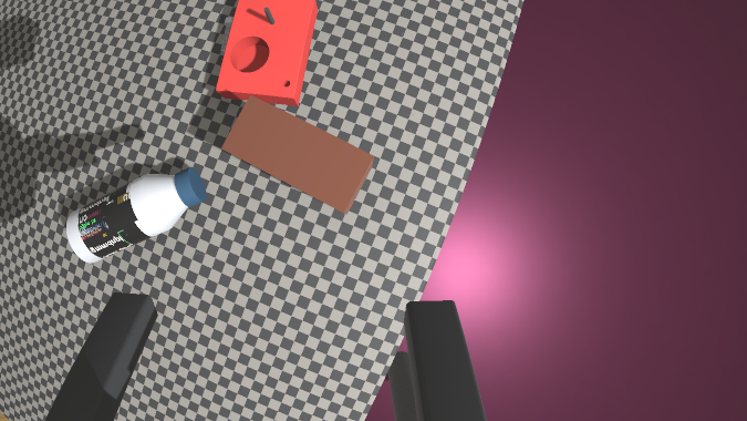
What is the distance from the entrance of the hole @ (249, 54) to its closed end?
0.019 m
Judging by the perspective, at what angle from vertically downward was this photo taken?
2°
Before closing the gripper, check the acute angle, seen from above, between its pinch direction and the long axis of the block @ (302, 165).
28°
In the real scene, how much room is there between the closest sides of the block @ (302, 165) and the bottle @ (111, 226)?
0.037 m
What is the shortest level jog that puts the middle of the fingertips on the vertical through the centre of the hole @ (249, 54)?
0.175 m
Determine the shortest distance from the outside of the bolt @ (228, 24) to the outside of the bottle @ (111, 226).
0.110 m
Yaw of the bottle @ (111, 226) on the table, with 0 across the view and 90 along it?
21°
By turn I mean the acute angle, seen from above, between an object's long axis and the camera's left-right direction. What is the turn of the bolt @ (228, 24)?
83°
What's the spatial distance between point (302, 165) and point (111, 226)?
0.164 m
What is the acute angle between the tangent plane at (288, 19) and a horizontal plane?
0°
